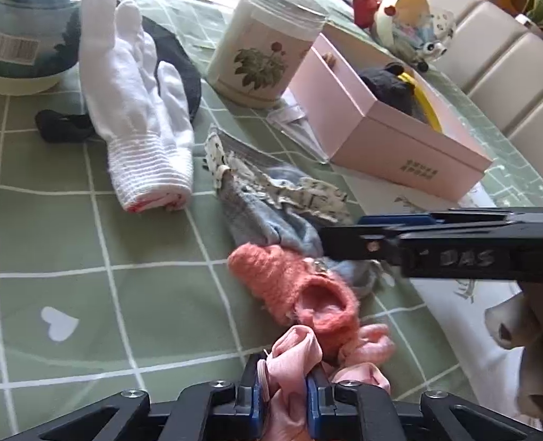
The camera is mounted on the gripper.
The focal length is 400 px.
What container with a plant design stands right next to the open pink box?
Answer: A whitish cylindrical jar
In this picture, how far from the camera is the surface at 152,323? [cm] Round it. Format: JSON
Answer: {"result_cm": 15}
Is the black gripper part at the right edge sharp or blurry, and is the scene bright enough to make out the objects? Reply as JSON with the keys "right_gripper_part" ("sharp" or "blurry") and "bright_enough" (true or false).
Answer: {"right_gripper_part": "blurry", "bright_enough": true}
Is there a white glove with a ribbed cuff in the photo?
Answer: Yes, a white glove with a ribbed cuff is lying on the green surface.
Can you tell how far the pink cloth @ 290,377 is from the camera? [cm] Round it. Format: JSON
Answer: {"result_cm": 12}
